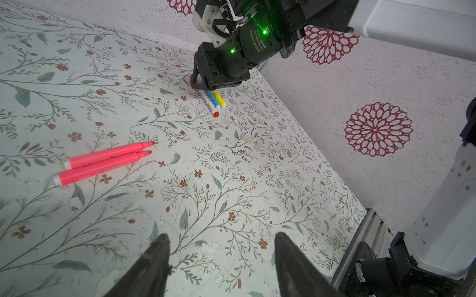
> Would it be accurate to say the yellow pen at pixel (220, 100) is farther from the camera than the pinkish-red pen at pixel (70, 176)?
yes
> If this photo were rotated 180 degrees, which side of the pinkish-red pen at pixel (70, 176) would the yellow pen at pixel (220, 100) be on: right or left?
left
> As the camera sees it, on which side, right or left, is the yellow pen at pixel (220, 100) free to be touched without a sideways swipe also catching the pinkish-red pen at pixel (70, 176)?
right
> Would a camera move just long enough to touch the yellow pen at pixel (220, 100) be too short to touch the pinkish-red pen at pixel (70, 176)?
no
